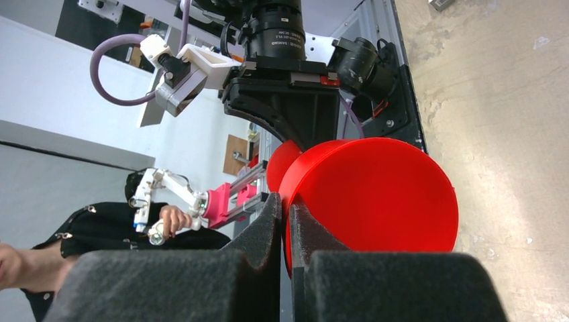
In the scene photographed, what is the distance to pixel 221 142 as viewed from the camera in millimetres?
2997

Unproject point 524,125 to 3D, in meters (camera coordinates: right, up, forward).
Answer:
(0.297, 0.052, 0.365)

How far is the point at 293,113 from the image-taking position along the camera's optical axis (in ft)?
0.86

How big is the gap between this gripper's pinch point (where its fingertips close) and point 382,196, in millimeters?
48

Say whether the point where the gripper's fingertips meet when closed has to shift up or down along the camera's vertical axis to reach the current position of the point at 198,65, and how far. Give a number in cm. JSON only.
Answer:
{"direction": "up", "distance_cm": 10.0}

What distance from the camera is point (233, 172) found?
297.8 centimetres

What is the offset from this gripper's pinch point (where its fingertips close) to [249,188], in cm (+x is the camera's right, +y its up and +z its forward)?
(-13.8, -6.4, 85.4)

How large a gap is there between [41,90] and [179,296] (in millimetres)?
2939

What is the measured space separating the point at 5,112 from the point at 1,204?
26.15 inches

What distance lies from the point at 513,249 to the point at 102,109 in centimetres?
283.0

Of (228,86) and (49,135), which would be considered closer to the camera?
(228,86)

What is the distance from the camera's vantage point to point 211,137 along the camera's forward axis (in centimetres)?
293.8

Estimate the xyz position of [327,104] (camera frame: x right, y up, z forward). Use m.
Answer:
(0.035, 0.057, 0.276)

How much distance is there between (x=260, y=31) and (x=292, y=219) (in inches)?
8.43

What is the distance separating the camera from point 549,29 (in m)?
0.37

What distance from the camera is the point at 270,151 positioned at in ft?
3.11

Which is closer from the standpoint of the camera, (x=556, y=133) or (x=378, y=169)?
(x=378, y=169)

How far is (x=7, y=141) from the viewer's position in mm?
2171

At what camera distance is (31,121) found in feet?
6.96

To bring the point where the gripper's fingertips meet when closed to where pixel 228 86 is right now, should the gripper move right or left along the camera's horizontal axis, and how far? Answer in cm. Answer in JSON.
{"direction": "left", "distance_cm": 5.2}

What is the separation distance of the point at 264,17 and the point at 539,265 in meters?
0.39

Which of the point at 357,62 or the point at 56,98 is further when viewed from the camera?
the point at 56,98

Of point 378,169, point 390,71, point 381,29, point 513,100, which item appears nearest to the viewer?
point 378,169

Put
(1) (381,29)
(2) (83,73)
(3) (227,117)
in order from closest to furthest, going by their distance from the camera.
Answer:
(1) (381,29) < (2) (83,73) < (3) (227,117)

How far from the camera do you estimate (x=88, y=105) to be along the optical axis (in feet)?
7.74

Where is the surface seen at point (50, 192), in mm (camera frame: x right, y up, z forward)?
(-1886, -208, 2268)

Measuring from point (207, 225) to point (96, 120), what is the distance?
186.6 cm
